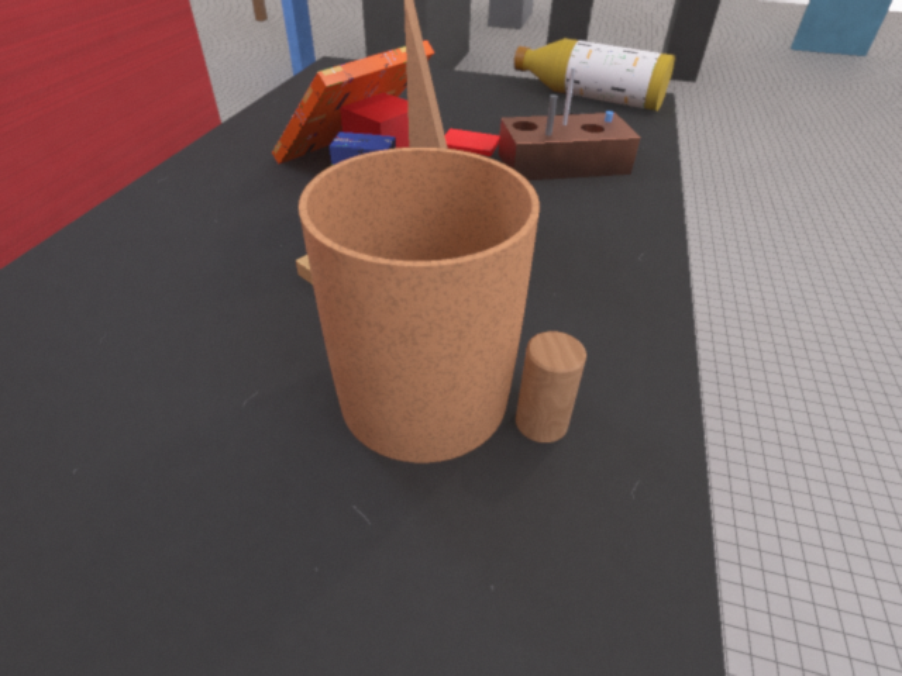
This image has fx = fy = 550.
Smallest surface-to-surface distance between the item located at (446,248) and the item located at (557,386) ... 0.005 m
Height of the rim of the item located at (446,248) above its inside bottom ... 0.127 m
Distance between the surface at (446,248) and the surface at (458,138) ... 0.323 m
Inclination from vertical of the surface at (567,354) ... 90°
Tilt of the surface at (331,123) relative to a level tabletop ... 46°
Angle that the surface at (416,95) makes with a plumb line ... 0°
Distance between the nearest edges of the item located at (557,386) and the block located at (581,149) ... 0.287 m
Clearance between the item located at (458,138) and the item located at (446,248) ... 0.289 m
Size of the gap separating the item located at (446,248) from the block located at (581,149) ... 0.239 m
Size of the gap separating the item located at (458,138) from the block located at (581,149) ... 0.006 m
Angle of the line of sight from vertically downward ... 47°
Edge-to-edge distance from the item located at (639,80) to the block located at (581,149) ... 0.116 m
